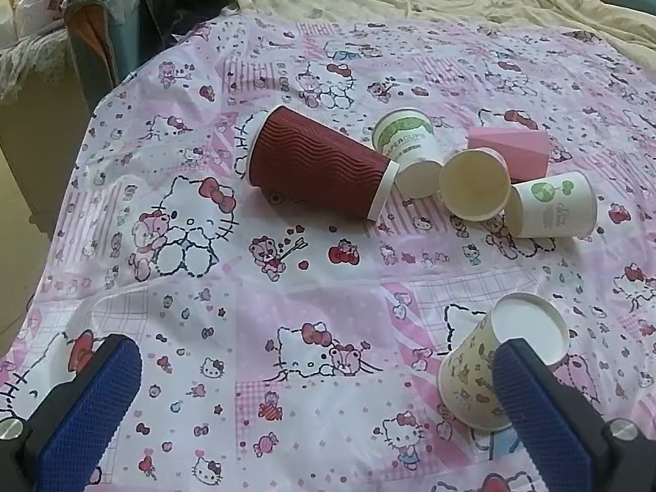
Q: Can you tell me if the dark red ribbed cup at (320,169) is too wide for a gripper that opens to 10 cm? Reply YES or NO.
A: NO
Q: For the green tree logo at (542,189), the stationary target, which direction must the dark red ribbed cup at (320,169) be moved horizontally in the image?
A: right
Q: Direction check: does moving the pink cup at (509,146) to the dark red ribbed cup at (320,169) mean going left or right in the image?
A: left
